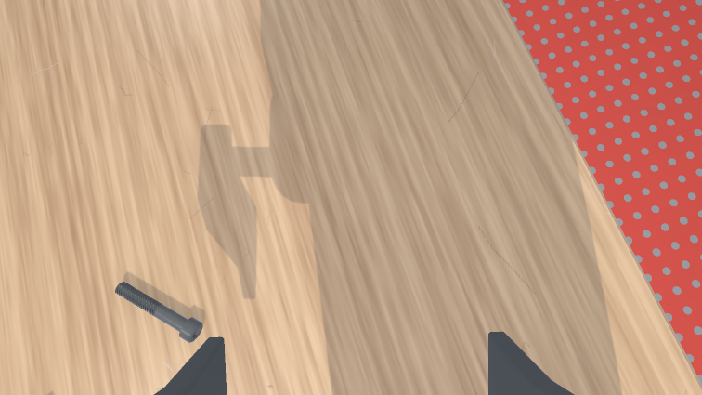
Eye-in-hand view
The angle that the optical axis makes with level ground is 77°.
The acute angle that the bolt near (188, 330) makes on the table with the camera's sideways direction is 27°.
